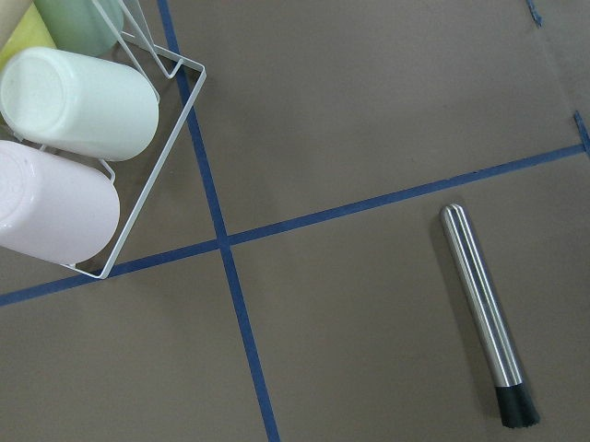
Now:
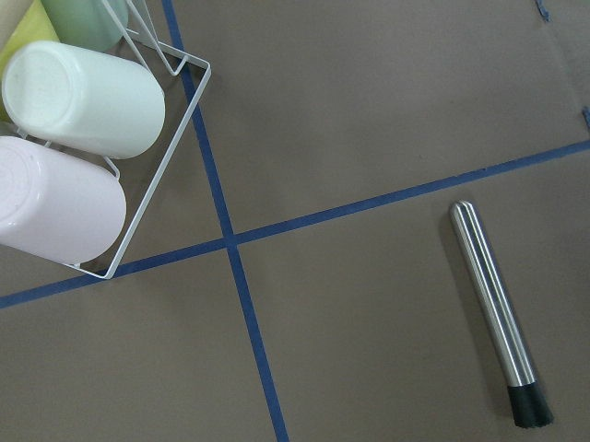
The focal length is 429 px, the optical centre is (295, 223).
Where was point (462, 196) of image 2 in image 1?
[453, 199]
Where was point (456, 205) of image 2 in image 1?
[447, 208]
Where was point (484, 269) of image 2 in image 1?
[473, 271]
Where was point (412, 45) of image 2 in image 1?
[405, 49]
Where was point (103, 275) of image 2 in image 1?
[98, 275]
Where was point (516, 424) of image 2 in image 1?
[503, 424]
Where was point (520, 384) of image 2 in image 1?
[507, 385]
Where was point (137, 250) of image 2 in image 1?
[132, 250]
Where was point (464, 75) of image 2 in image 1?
[456, 79]
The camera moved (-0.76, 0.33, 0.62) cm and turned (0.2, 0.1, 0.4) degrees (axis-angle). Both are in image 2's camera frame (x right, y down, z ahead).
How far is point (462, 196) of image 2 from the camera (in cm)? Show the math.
In image 1: (453, 199)
Lens distortion: small
With the camera's turn undone = (453, 199) rotated by (-0.2, -0.1, -0.4) degrees = (452, 199)
Parallax in x = 452 - 462 = -10 px
Pixels from centre = 452 - 295 = 157 px
Depth = (focal length * move right - pixels from centre * move ahead) / parallax = (429 * (-0.76) - 157 * 0.62) / (-10) = (-326.04 - 97.34) / (-10) = -423.38 / (-10) = 42.3 cm
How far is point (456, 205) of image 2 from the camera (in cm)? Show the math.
In image 1: (447, 208)
Lens distortion: small
With the camera's turn undone = (447, 208) rotated by (-0.2, -0.1, -0.4) degrees = (446, 208)
Parallax in x = 446 - 456 = -10 px
Pixels from centre = 446 - 295 = 151 px
Depth = (focal length * move right - pixels from centre * move ahead) / parallax = (429 * (-0.76) - 151 * 0.62) / (-10) = (-326.04 - 93.62) / (-10) = -419.66 / (-10) = 42.0 cm
